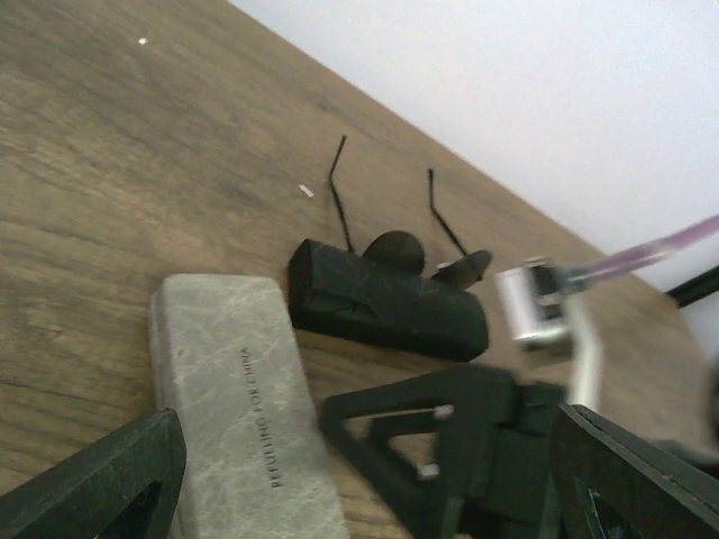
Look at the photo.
In camera coordinates, the grey case at x=242, y=393 has a depth of 0.205 meters.
From the look of it, the black case at x=387, y=301 is 0.299 meters from the camera.
The camera is separated from the sunglasses at x=392, y=247 by 0.328 meters.
The estimated depth of the surface at x=207, y=392 from the camera is 0.197 meters.
